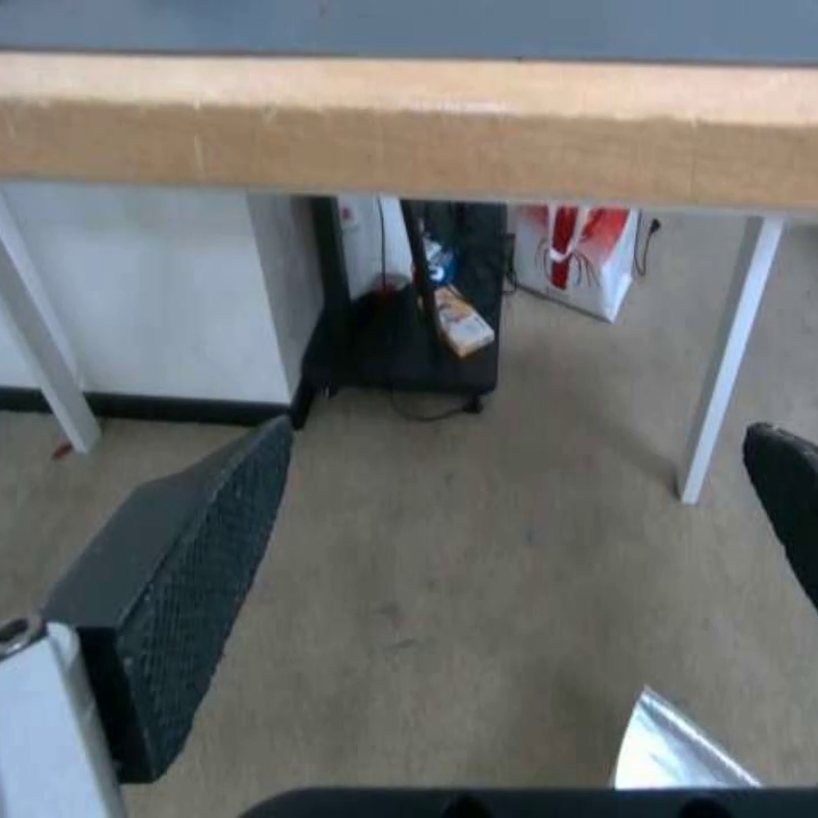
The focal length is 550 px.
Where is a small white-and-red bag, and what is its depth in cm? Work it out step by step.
Pixel: (578, 256)
Endpoints: (512, 260), (634, 266)
Apparent size = sqrt((634 - 512)^2 + (266 - 260)^2) = 122 px
Real size ≈ 32.8 cm
Distance = focal length * real size / apparent size = 550 * 32.8 / 122 = 147.9 cm
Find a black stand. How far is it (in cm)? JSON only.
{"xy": [410, 330], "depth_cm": 125.0}
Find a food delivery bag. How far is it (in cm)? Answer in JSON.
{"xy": [677, 752], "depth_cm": 49.5}
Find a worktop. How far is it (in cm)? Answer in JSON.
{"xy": [467, 138], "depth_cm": 16.8}
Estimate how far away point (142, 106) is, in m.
0.171
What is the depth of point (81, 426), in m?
1.109
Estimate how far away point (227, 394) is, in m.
1.139
